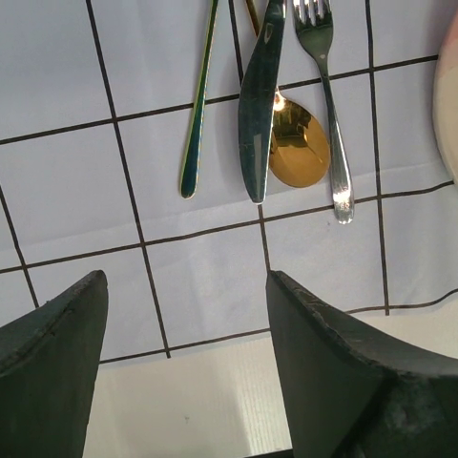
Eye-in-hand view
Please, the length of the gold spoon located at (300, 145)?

close to 49 mm

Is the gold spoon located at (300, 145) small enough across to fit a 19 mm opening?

No

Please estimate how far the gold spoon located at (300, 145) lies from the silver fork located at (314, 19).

Somewhere around 75 mm.

